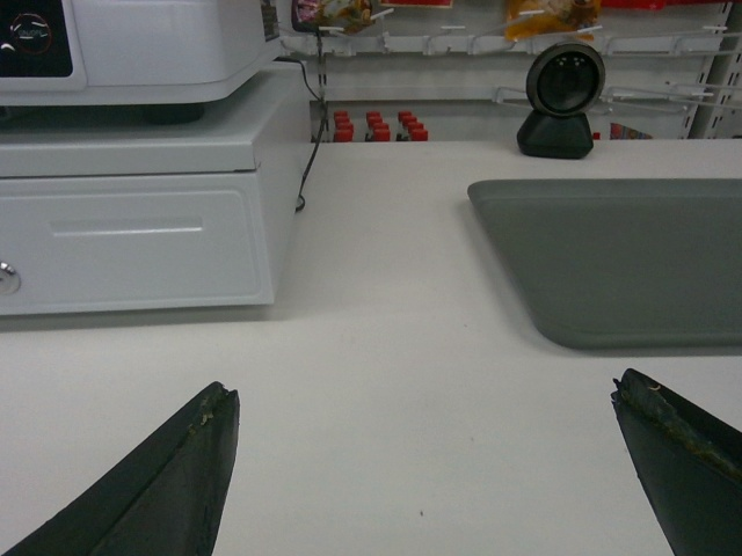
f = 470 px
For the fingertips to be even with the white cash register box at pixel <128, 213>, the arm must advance 6.1 inches.
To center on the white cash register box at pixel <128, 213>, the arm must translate left.
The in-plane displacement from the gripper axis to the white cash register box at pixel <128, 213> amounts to 5.4 inches to the left and 0.8 inches down.
